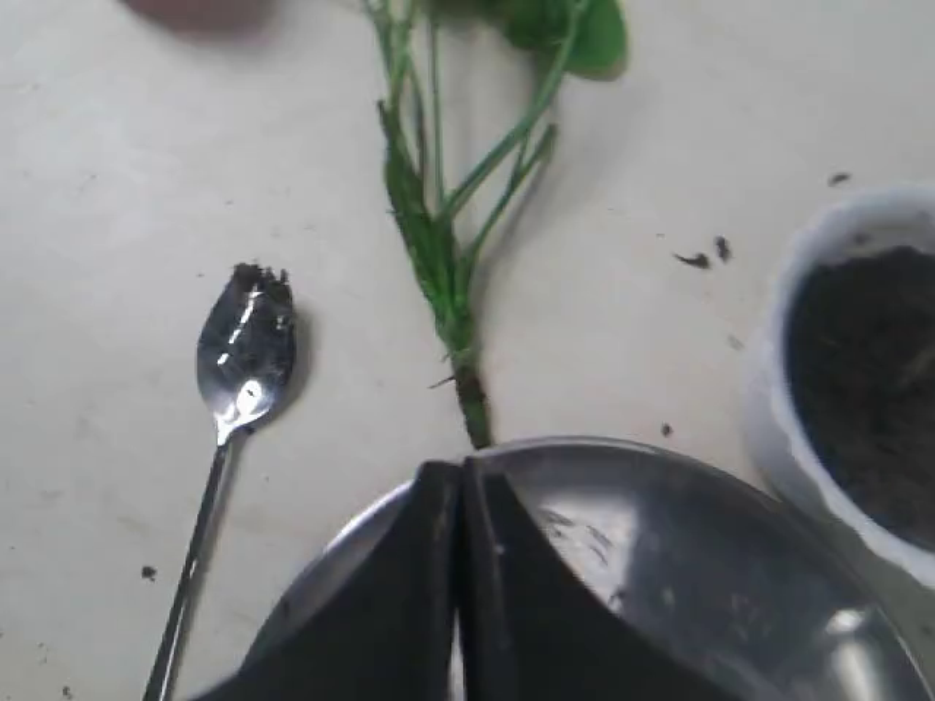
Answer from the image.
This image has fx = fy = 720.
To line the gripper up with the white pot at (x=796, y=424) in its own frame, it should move 100 millimeters to the right and 33 millimeters down.
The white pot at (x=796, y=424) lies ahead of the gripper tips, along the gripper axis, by 88 millimeters.
